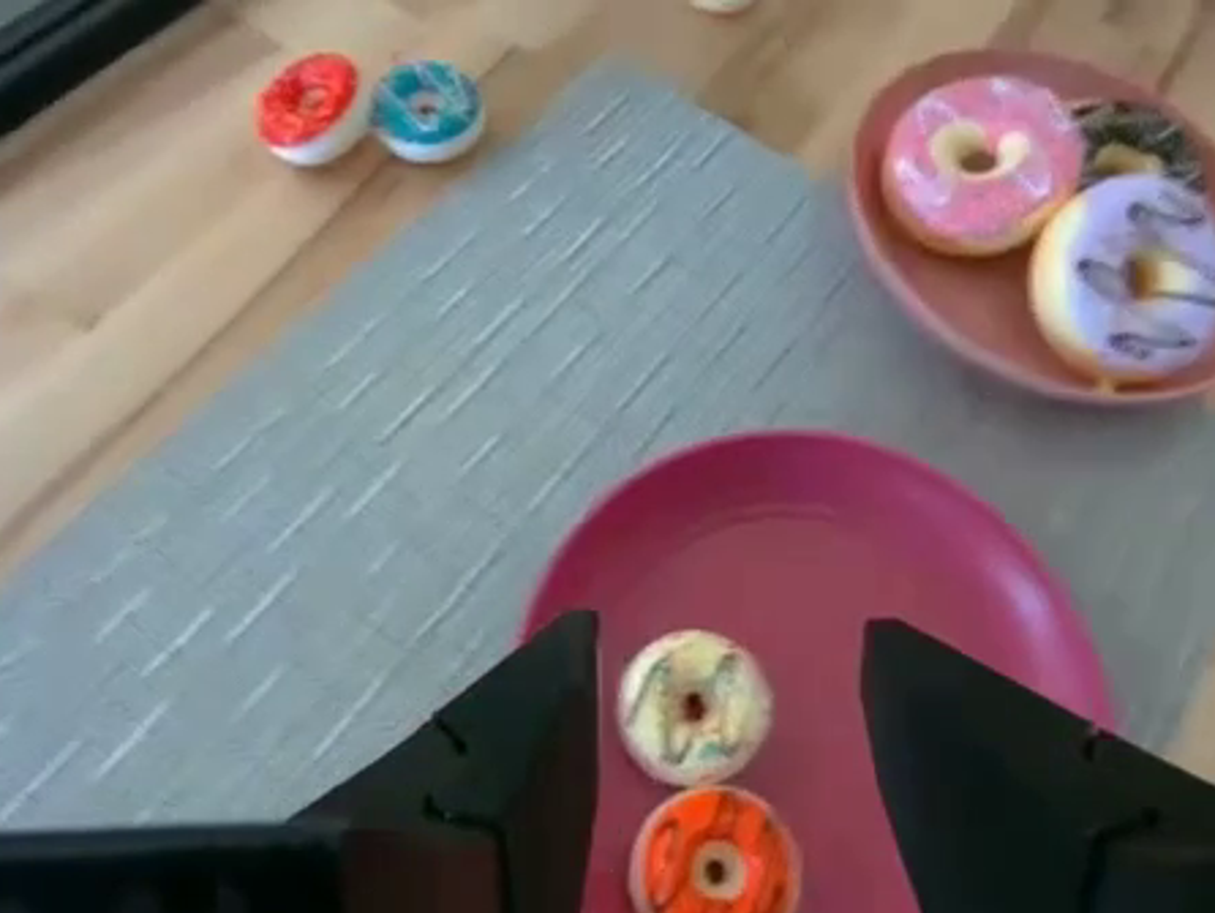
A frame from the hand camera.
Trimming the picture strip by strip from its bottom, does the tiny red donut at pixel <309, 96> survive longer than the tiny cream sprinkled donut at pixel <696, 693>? yes
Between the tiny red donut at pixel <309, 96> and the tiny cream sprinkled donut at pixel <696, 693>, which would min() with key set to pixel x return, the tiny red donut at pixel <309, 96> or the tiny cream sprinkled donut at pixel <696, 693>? the tiny red donut
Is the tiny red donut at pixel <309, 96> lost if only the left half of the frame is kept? no
